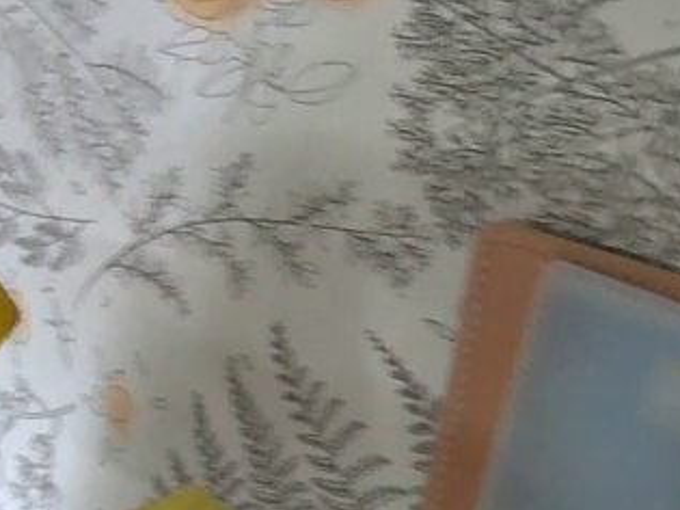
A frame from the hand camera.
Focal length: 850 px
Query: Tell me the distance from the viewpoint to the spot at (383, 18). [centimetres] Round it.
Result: 18 cm.
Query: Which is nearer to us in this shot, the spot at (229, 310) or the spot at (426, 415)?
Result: The spot at (426, 415).
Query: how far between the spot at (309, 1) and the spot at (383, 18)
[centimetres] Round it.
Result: 2 cm.
